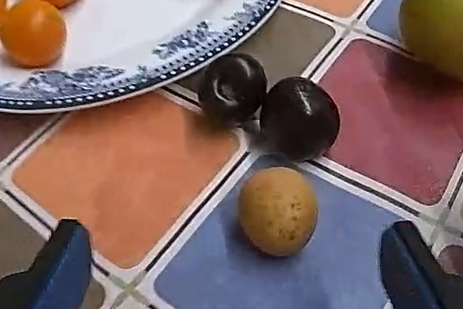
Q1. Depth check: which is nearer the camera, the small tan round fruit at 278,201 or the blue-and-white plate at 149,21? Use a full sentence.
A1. Between the blue-and-white plate at 149,21 and the small tan round fruit at 278,201, the nearer to the camera turns out to be the small tan round fruit.

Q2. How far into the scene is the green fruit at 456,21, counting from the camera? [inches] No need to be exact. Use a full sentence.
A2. Relative to the camera, the green fruit at 456,21 sits at a depth of 7 inches.

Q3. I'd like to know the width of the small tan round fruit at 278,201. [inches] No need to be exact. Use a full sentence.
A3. The physical width of the small tan round fruit at 278,201 comes out to 1 inch.

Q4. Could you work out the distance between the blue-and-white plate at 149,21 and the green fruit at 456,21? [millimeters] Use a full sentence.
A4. The straight-line distance between the blue-and-white plate at 149,21 and the green fruit at 456,21 is 141 millimeters.

